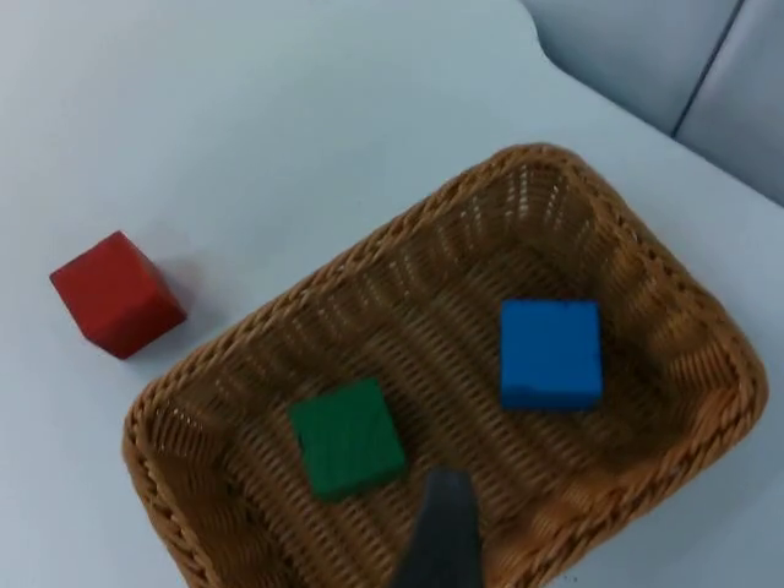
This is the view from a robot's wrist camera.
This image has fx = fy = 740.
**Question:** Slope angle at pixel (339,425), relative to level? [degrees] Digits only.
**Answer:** 0

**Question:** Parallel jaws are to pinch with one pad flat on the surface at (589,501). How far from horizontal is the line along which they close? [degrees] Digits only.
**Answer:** 21

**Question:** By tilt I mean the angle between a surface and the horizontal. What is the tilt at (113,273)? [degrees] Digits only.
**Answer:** 0

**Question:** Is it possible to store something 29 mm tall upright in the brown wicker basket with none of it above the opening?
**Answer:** yes

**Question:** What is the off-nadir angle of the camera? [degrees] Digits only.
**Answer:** 20

